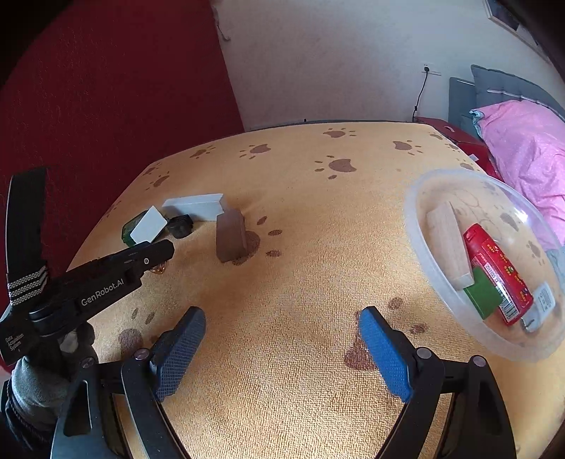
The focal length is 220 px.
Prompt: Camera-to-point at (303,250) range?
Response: 19.3 cm

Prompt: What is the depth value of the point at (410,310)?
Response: 13.6 cm

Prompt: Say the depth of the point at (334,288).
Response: 16.2 cm

